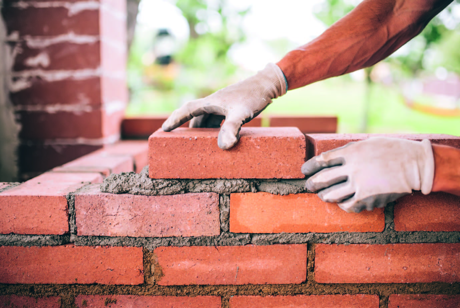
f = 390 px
* **the brick with mortar near (230, 161) actual length:** 25.0 cm
* **the white work glove near (371, 172) range from camera:** 57.7 cm
